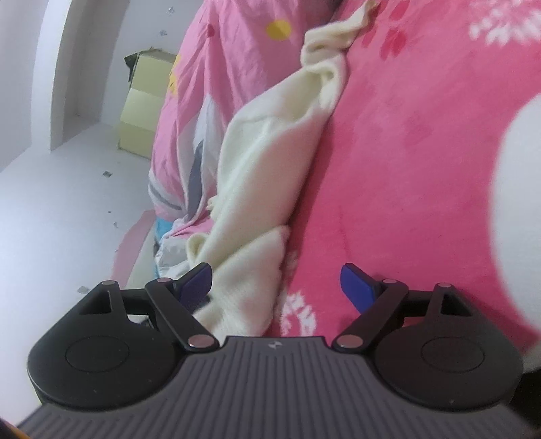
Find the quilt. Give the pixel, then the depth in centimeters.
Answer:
(219,68), 44.8 centimeters

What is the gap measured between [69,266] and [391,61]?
1.961 meters

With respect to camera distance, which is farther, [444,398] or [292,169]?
[292,169]

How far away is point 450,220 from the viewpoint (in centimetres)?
11.4

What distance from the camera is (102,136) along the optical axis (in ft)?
7.751

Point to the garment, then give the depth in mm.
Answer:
[270, 162], 281 mm

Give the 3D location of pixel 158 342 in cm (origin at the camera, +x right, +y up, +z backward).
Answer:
(-3.1, -3.4, -5.5)

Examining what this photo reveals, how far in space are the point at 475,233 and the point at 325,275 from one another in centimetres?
13.4

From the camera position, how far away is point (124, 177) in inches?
84.49

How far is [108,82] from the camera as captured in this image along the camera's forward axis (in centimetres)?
211.7

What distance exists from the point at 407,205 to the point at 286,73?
395 millimetres

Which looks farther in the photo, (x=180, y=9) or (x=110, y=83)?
(x=110, y=83)

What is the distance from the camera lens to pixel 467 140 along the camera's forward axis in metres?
0.112

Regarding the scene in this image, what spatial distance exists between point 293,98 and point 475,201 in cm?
29.6

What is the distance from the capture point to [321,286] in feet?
0.682

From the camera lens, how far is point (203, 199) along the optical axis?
0.545m

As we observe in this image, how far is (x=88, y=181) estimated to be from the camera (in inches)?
73.51

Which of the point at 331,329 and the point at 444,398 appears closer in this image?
the point at 444,398

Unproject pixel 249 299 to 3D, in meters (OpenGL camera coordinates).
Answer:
(-0.027, -0.087, -0.244)
